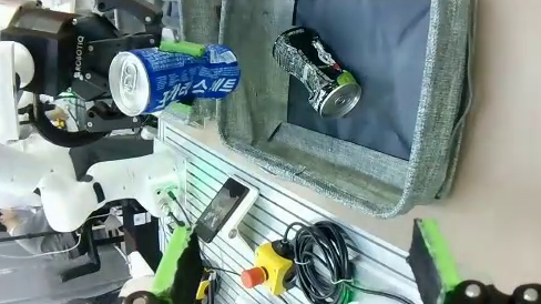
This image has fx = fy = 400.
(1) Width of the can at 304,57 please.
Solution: around 4.4 cm
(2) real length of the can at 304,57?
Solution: around 11.5 cm
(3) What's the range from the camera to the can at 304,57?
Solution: around 43.2 cm
